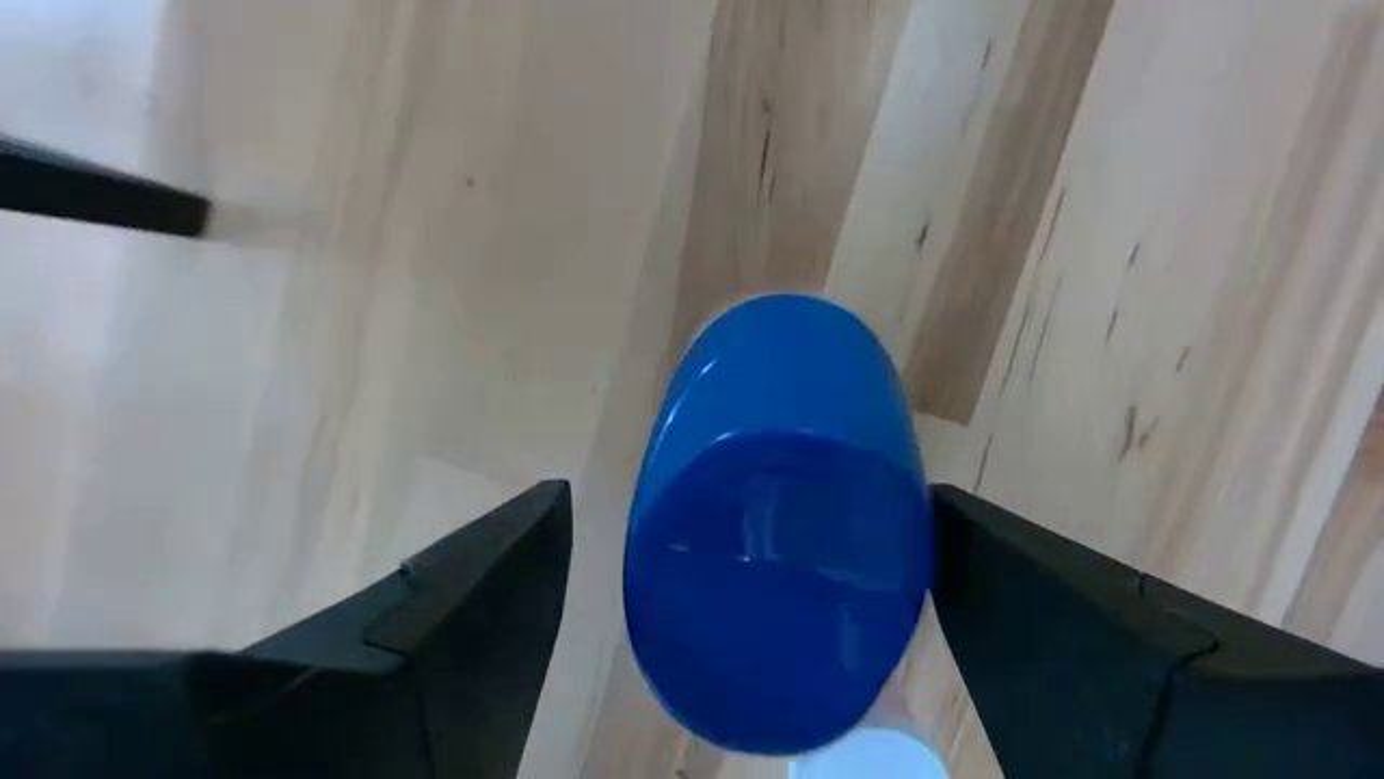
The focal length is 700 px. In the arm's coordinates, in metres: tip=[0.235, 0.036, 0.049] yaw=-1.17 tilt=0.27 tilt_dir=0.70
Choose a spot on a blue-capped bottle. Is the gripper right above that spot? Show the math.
Blue-capped bottle: at (781, 550)
Where the gripper would land: (761, 517)
Error right in the image ≈ 0.003 m
Error up in the image ≈ 0.001 m
Image right, in the arm's axes = (cos(yaw), sin(yaw)) = (cos(-1.17), sin(-1.17)) = (0.390, -0.921)
Image up, in the arm's axes = (-sin(yaw), cos(yaw)) = (0.921, 0.390)
Move = error right × image right + error up × image up = 0.003 × (0.390, -0.921) + 0.001 × (0.921, 0.390) = (0.002, -0.002) m
Target = tip + move = (0.235, 0.036) + (0.002, -0.002) = (0.237, 0.034) m
Distance to move = √(0.002² + (-0.002)²) = 0.003 m
Lined up (within 0.02 m)? 0.003 < 0.02, so yes
